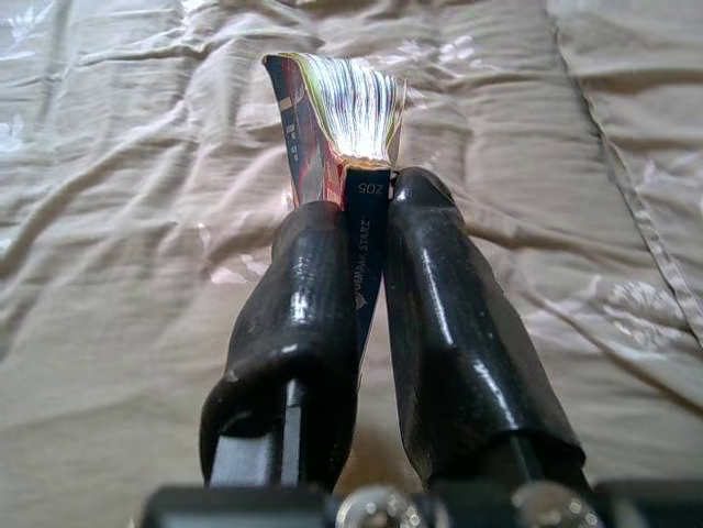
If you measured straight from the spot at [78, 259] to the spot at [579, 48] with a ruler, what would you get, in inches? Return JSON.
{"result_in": 20.8}

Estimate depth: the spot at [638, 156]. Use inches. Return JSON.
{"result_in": 15.5}

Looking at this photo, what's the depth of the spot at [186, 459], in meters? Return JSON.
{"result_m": 0.321}

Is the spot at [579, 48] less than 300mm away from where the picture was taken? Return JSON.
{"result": false}

